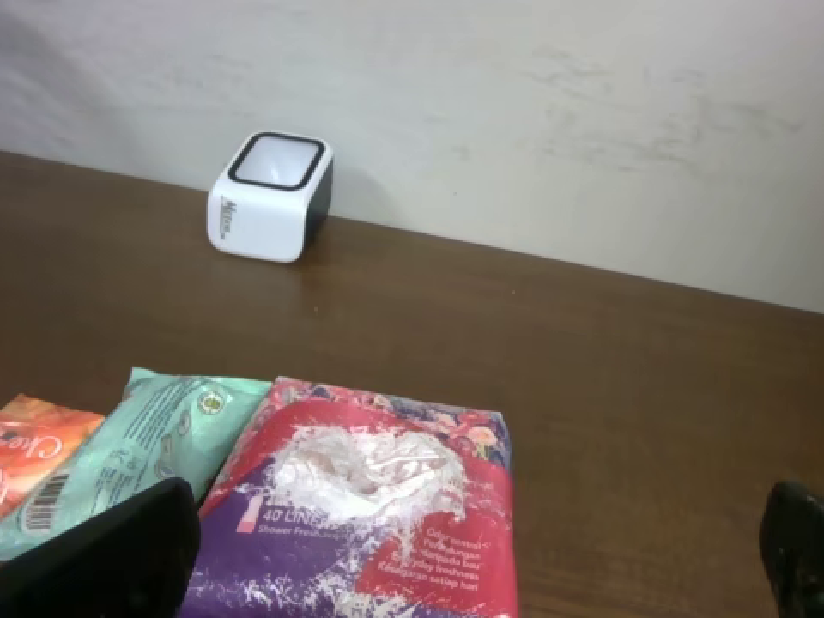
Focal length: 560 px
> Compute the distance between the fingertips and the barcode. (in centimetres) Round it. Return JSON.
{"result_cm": 23}
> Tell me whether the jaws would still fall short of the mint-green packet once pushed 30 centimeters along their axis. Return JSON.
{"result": false}
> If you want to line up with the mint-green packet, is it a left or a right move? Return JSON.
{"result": "left"}
